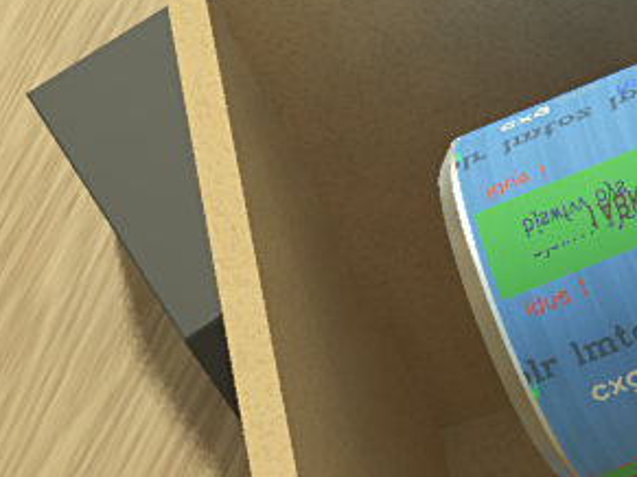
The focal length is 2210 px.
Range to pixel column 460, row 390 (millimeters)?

~614 millimeters.

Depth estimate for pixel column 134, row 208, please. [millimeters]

~613 millimeters.

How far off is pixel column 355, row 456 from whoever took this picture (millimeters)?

~462 millimeters.

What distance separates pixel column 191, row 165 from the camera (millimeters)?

~615 millimeters.

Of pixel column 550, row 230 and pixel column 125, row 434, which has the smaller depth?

Pixel column 550, row 230.

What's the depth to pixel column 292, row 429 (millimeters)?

~398 millimeters.

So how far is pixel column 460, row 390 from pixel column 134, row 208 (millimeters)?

~103 millimeters.

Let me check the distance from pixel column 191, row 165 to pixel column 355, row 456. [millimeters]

~172 millimeters.

